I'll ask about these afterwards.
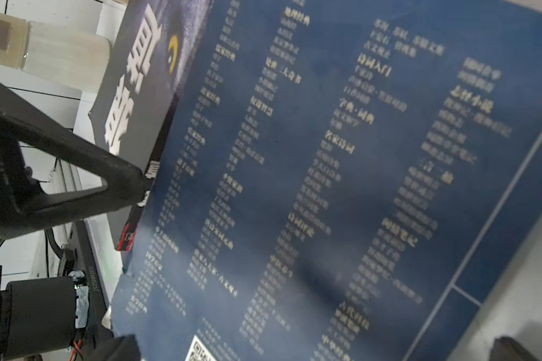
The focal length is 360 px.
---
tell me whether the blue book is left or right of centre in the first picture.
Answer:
right
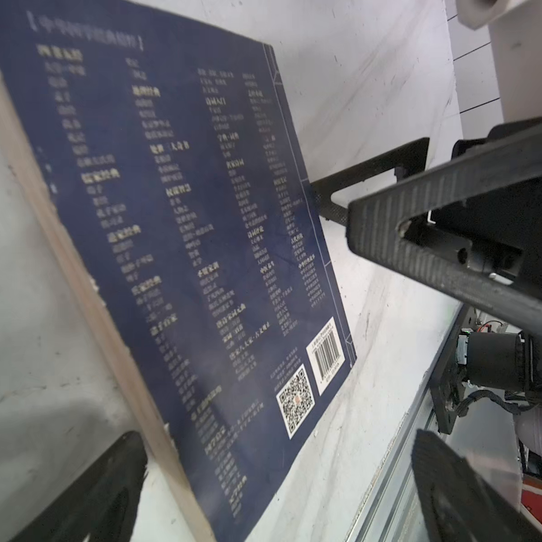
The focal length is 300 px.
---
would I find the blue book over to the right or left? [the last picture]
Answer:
left
